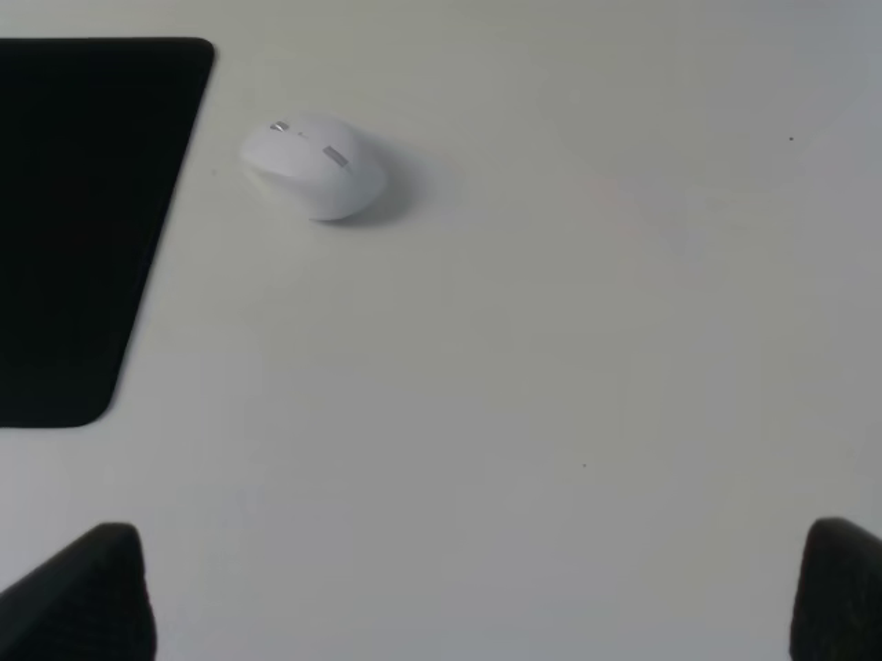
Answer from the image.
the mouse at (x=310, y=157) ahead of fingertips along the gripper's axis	38.7 cm
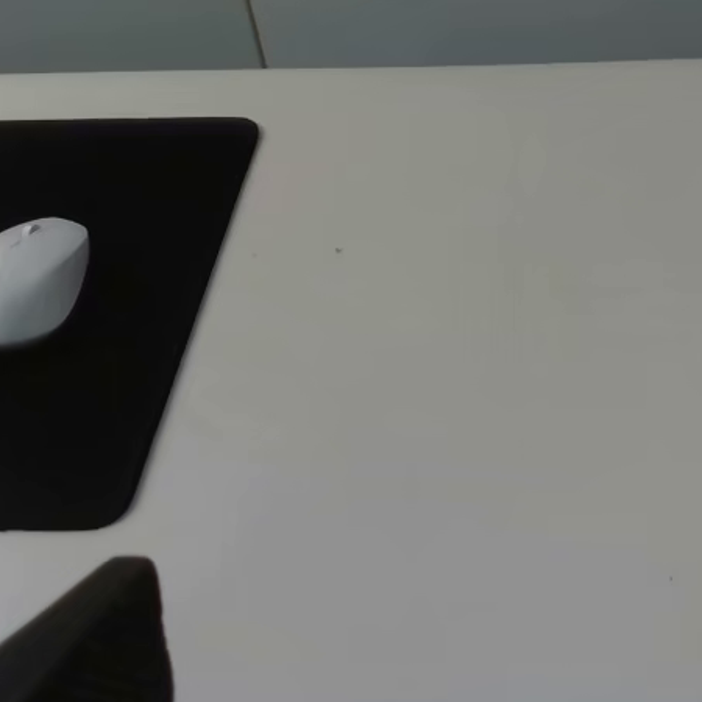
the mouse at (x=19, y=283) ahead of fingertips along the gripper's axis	38.0 cm
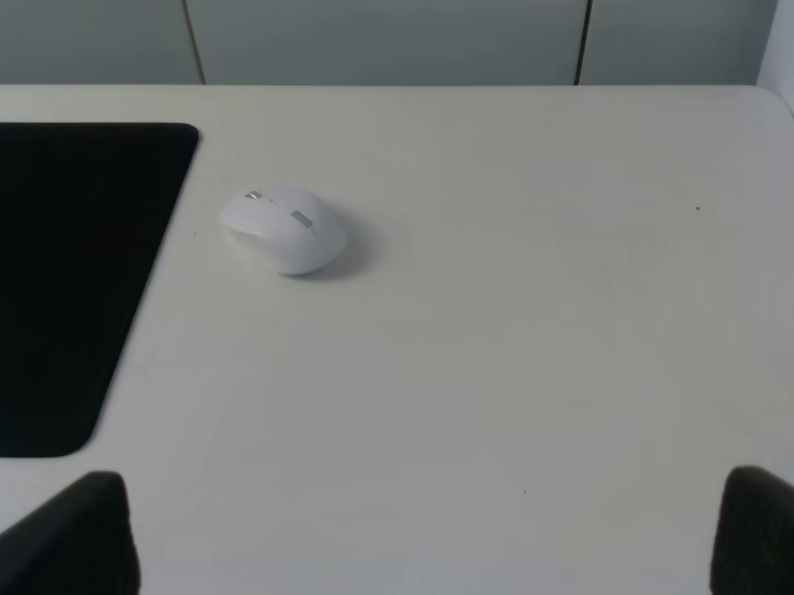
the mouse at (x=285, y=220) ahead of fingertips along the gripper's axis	38.6 cm
